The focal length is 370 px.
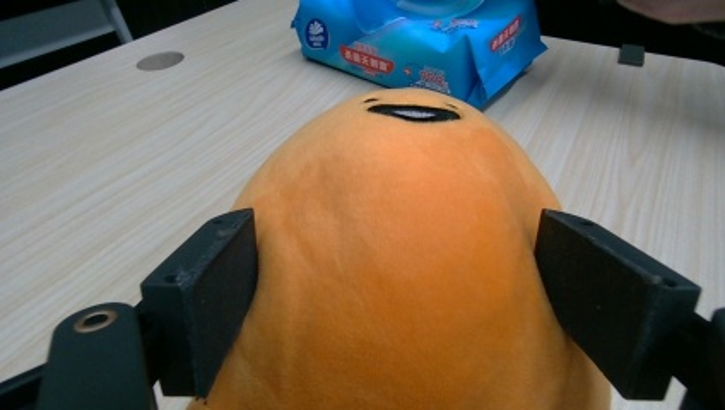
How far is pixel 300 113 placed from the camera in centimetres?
31.1

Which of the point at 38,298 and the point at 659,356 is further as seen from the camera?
the point at 38,298

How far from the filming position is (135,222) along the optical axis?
0.749ft

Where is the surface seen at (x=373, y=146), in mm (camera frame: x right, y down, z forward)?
(3, -14, 89)

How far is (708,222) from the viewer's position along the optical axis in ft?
0.69

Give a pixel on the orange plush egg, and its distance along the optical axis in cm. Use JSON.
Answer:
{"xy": [402, 257], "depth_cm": 7.8}

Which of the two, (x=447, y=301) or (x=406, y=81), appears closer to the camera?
(x=447, y=301)

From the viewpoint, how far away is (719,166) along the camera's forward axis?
0.804 ft

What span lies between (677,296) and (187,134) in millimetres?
313

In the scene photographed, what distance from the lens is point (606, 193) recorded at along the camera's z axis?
23.0 cm

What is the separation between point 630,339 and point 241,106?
320 mm

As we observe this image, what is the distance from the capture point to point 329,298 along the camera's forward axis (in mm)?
80

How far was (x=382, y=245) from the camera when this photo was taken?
0.08 metres

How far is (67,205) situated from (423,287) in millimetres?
264

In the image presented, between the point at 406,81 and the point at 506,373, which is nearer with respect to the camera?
the point at 506,373

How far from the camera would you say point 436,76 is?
0.942 feet

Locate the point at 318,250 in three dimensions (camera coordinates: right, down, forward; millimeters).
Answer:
(-10, 10, 84)

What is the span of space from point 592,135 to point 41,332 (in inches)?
14.08
